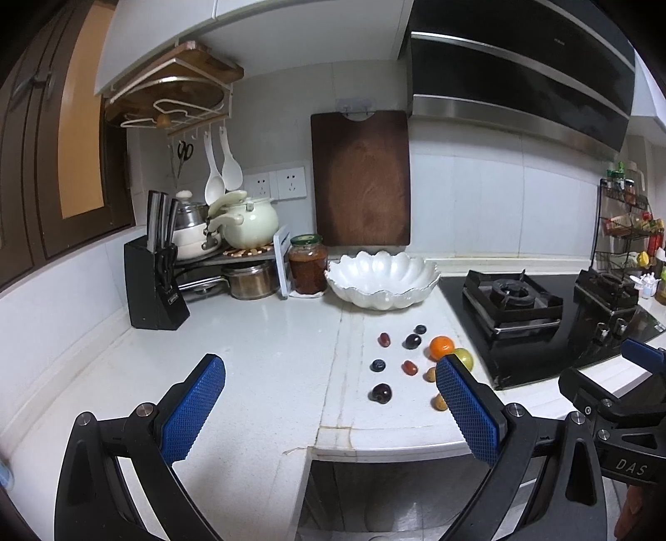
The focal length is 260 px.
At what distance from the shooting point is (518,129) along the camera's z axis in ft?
1.56

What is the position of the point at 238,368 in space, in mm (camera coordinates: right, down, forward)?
(-162, 152, 415)

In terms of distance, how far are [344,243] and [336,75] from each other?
0.51 metres

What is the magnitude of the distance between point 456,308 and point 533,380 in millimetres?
269

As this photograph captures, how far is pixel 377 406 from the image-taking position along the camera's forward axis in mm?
321

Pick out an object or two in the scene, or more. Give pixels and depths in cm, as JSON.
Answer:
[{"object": "jar", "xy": [308, 270], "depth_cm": 63.7}, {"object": "knife block", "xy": [156, 283], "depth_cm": 48.7}, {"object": "wall-hung cutting board", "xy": [361, 179], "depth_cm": 65.6}, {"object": "empty white scalloped bowl", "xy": [382, 280], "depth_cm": 70.7}]

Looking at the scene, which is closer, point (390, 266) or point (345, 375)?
point (345, 375)

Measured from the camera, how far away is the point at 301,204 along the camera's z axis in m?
0.73

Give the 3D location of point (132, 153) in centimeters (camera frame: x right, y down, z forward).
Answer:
(-60.1, -39.4, 52.9)

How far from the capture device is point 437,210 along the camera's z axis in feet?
2.25

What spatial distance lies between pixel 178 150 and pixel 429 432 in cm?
89.0

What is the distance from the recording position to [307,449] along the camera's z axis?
265 mm

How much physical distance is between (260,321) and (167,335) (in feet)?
0.78

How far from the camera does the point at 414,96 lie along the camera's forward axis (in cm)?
47.1

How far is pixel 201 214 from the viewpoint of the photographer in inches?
24.69

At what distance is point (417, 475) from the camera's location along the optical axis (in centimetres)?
30.2

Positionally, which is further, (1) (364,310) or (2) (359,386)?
(1) (364,310)

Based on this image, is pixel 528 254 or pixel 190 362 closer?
pixel 190 362
